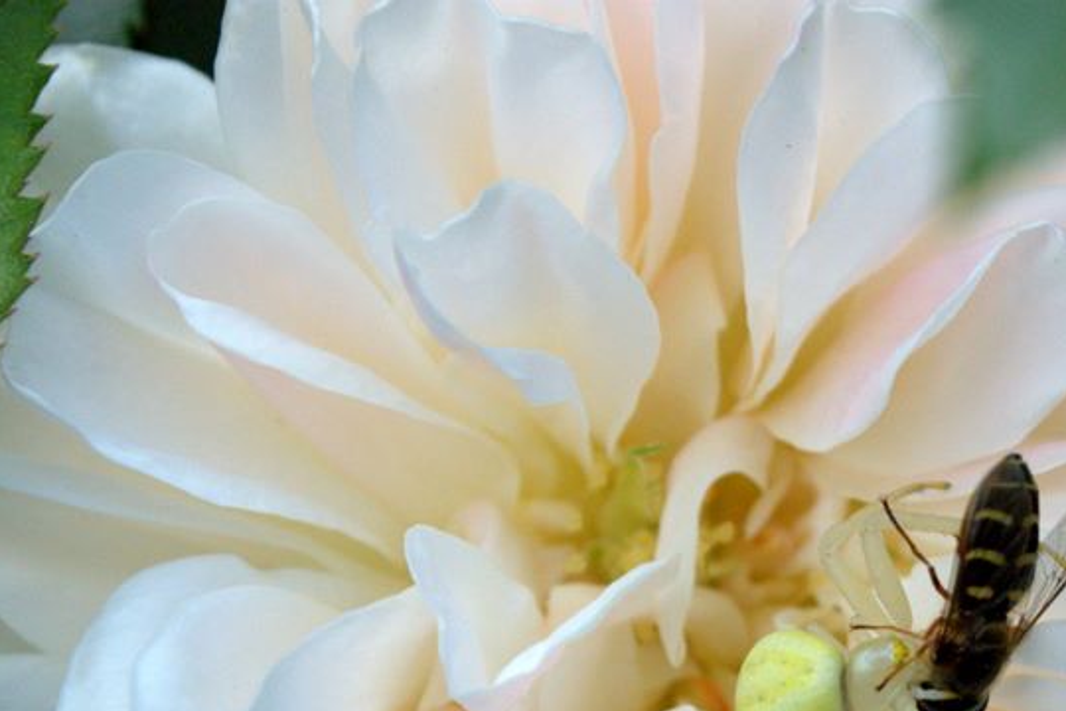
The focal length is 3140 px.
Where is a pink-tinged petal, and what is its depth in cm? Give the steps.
Position in the image: (178, 417)
Opposite edges: (12, 320), (393, 538)
Size in the image = sqrt((393 - 12)**2 + (538 - 320)**2) = 439 px
True size ~ 1.6 cm
Depth = focal length * true size / size in the image = 3140 * 1.6 / 439 = 11.4 cm
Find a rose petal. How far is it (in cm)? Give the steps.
Position in the image: (326, 354)
Opposite edges: (176, 214), (508, 500)
Size in the image = sqrt((508 - 176)**2 + (500 - 214)**2) = 438 px
True size ~ 1.6 cm
Depth = focal length * true size / size in the image = 3140 * 1.6 / 438 = 11.5 cm
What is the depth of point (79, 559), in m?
0.116
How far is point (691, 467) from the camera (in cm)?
12.5
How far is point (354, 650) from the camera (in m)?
0.112
